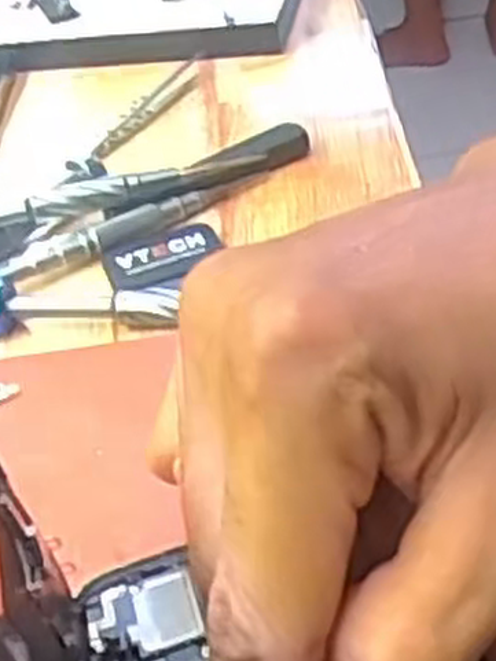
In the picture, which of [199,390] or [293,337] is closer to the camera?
[293,337]

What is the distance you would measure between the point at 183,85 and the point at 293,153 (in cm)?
9.2

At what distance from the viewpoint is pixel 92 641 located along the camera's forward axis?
0.727ft

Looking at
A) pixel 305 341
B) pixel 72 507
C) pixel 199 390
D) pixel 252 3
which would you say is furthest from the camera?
pixel 252 3

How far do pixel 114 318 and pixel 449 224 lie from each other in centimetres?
16.2

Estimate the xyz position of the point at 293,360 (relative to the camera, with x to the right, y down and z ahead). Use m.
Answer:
(0.007, 0.004, 0.157)

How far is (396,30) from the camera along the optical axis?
187.5cm

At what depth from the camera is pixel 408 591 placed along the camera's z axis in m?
0.167

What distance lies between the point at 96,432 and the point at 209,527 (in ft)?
0.362

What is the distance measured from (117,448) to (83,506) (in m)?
0.020

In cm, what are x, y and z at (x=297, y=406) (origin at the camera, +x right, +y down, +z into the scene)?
(0.8, 1.1, 15.8)

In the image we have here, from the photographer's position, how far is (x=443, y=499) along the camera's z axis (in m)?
0.169

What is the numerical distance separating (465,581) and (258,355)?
0.049 m

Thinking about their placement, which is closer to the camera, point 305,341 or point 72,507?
point 305,341

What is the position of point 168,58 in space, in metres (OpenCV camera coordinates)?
(-0.037, -0.128, 0.488)

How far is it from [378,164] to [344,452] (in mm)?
243

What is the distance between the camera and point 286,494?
0.160 m

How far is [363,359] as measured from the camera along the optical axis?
157 mm

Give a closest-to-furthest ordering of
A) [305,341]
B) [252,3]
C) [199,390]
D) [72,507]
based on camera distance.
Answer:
[305,341], [199,390], [72,507], [252,3]

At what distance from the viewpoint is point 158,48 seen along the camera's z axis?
48.3cm

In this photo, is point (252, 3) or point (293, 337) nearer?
point (293, 337)

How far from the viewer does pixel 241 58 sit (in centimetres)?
47.0

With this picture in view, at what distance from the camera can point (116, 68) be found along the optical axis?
0.493 metres
